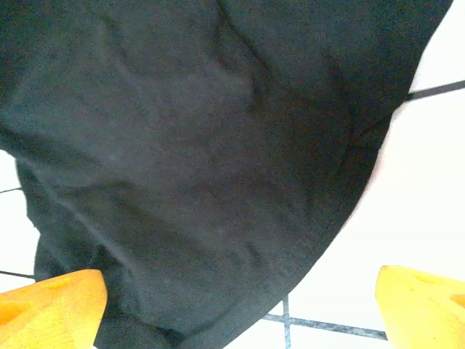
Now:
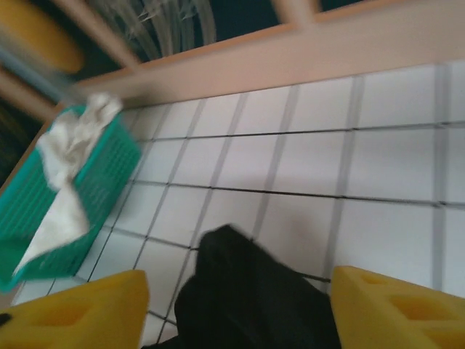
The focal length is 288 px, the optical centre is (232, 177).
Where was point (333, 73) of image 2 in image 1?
out of view
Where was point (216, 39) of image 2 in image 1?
out of view
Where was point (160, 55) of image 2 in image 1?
out of view
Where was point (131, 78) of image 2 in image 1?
out of view
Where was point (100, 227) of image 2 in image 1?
out of view
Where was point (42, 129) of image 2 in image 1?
out of view
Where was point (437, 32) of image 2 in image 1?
out of view
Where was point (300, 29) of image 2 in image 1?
out of view
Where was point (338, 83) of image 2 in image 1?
out of view
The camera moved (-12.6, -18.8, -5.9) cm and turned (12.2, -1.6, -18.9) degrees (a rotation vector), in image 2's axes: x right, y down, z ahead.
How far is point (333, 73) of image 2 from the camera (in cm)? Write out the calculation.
Same point in image 1: out of view, so can't triangulate
Depth by eye ≈ 43.2 cm
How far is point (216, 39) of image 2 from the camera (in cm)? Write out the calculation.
Same point in image 1: out of view, so can't triangulate
Depth by eye ≈ 44.4 cm
